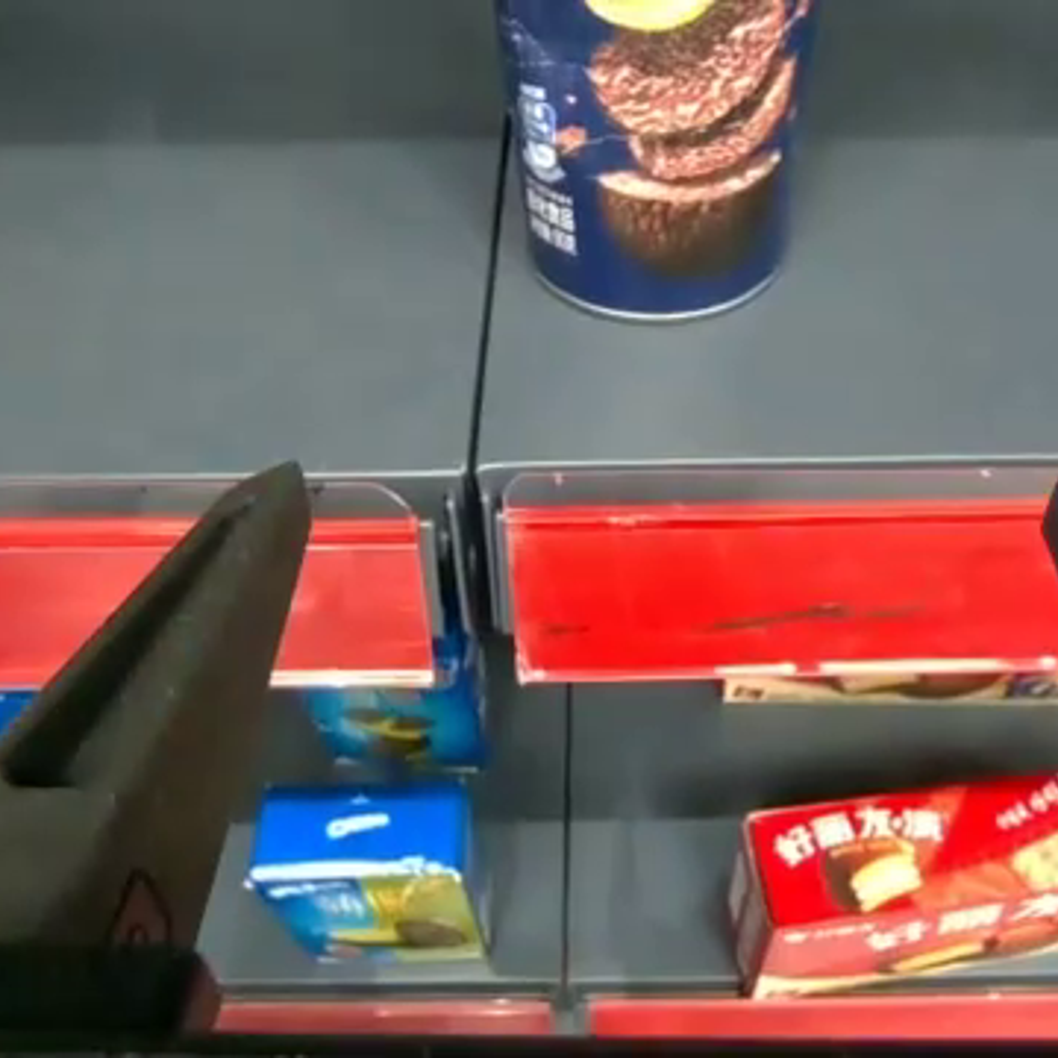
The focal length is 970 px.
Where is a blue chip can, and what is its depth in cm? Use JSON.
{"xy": [659, 133], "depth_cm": 21.0}
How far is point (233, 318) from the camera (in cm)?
24.7
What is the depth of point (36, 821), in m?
0.07
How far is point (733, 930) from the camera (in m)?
0.54
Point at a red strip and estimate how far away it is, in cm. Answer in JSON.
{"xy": [915, 574], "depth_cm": 21.1}
